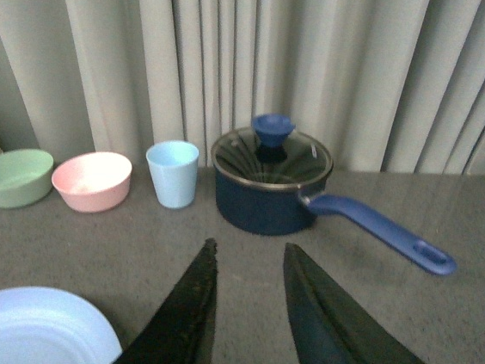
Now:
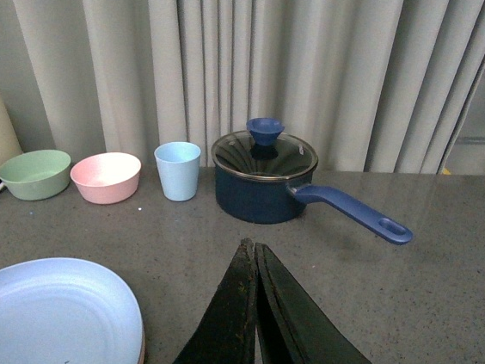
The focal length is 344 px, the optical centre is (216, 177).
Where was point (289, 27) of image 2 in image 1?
[300, 10]
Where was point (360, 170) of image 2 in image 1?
[377, 171]
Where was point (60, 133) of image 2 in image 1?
[43, 130]
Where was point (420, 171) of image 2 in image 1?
[444, 171]
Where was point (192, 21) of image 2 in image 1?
[188, 2]
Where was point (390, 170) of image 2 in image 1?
[411, 170]
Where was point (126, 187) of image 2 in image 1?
[115, 192]
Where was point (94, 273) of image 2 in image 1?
[71, 305]
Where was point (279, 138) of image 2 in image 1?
[289, 137]
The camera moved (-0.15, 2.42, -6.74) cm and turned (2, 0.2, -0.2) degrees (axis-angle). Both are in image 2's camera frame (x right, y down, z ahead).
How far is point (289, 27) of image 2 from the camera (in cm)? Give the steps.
Same point in image 1: (300, 10)
Lens distortion: small
With the camera's turn undone = (300, 10) rotated by (-2, -0.2, 0.2) degrees = (298, 25)
Parallax in x = 298 - 289 = 9 px, too small to triangulate
Estimated depth ≈ 58.3 cm
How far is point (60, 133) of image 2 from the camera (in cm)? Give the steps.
Same point in image 1: (43, 130)
Lens distortion: small
With the camera's turn undone = (43, 130) rotated by (-2, -0.2, 0.2) degrees = (42, 142)
Parallax in x = 42 - 60 = -18 px
Pixels from centre = 42 - 216 = -174 px
Depth = (focal length · move right - pixels from centre · move ahead) / parallax = (344 · (-0.15) - (-174) · (-6.74)) / (-18) = (-51.6 - 1172.76) / (-18) = -1224.36 / (-18) = 68.0 cm
